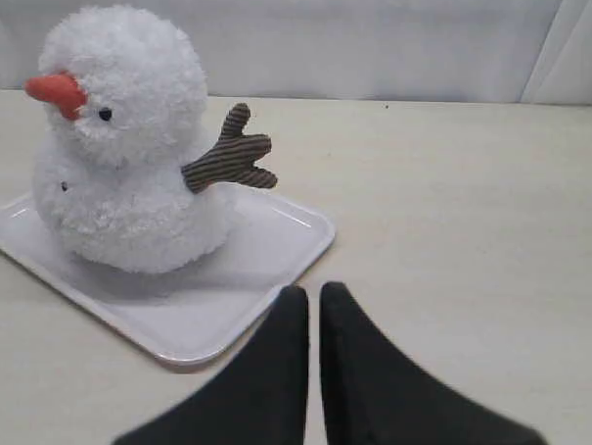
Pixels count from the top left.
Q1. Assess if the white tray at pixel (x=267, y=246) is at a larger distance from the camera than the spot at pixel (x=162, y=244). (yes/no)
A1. yes

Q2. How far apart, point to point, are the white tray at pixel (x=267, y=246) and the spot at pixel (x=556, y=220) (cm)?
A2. roughly 28.3 cm

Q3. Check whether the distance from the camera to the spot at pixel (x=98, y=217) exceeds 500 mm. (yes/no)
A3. no

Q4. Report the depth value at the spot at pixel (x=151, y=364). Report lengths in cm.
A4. roughly 32.0 cm

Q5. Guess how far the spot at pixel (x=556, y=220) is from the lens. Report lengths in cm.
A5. roughly 47.4 cm

